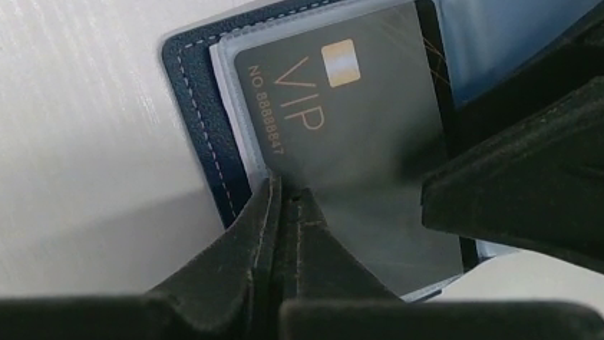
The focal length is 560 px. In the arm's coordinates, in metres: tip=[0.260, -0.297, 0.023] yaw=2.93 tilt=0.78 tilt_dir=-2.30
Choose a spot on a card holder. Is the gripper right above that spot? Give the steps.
Card holder: pixel (187, 50)
Spot straight below the gripper: (279, 190)
Gap right in the image ≈ -0.024 m
Gap up in the image ≈ 0.040 m
Image right, in the arm's axes = (cos(yaw), sin(yaw)) = (cos(2.93), sin(2.93)) = (-0.978, 0.210)
Image up, in the arm's axes = (-sin(yaw), cos(yaw)) = (-0.210, -0.978)
Move = gap right * image right + gap up * image up = -0.024 * (-0.978, 0.210) + 0.040 * (-0.210, -0.978) = (0.015, -0.044) m
Goal = tip + move = (0.260, -0.297) + (0.015, -0.044) = (0.275, -0.341) m
Length of the move = sqrt(0.015^2 + (-0.044)^2) = 0.046 m
Lined up (within 0.02 m)? 0.046 >= 0.02, so no
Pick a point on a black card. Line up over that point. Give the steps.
Black card: pixel (349, 101)
Spot straight below the gripper: (279, 190)
Gap right in the image ≈ 0.016 m
Gap up in the image ≈ 0.026 m
Image right, in the arm's axes = (cos(yaw), sin(yaw)) = (cos(2.93), sin(2.93)) = (-0.978, 0.210)
Image up, in the arm's axes = (-sin(yaw), cos(yaw)) = (-0.210, -0.978)
Move = gap right * image right + gap up * image up = 0.016 * (-0.978, 0.210) + 0.026 * (-0.210, -0.978) = (-0.021, -0.022) m
Goal = tip + move = (0.260, -0.297) + (-0.021, -0.022) = (0.239, -0.319) m
Length of the move = sqrt((-0.021)^2 + (-0.022)^2) = 0.030 m
Lined up before moving (within 0.02 m)? 0.030 >= 0.02, so no
